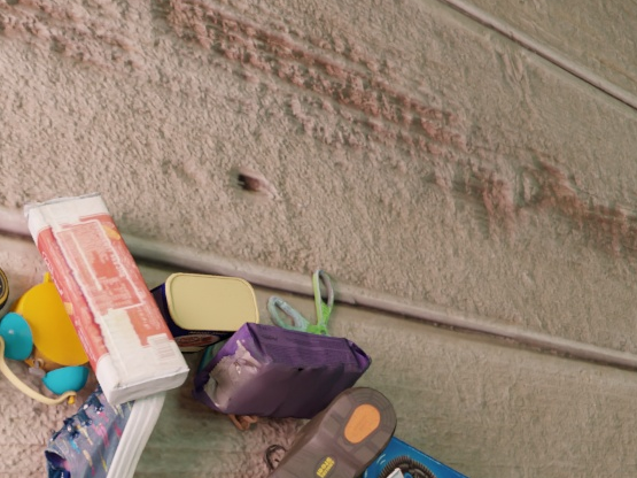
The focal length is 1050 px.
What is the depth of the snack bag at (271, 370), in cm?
111.4
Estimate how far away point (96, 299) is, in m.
0.95
